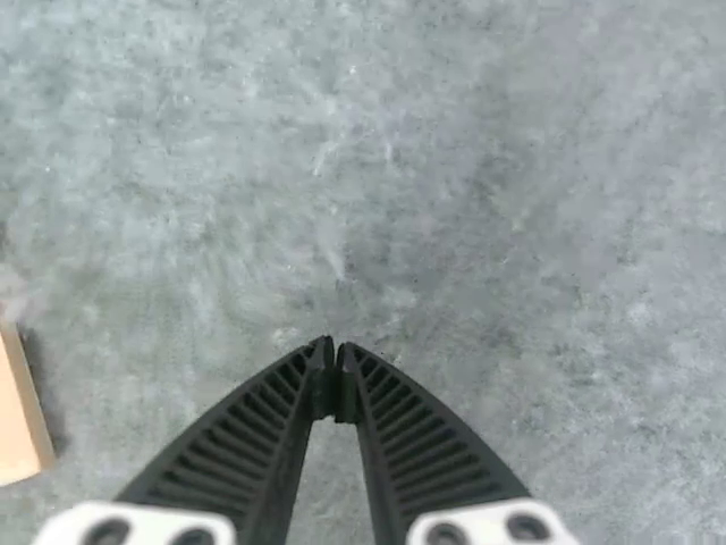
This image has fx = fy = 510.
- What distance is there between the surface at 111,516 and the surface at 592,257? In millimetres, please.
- Approx. 167 millimeters.
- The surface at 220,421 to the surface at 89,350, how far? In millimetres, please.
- Approx. 87 millimeters.
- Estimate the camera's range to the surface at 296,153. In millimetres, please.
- Approx. 175 millimeters.
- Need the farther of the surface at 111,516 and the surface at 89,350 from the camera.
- The surface at 89,350.
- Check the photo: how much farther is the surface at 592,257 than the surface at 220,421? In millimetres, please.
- Approx. 86 millimeters.
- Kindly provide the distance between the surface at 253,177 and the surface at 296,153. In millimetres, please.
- Approx. 17 millimeters.
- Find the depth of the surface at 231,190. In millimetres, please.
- Approx. 172 millimeters.
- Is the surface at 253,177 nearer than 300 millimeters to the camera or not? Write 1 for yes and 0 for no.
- 1
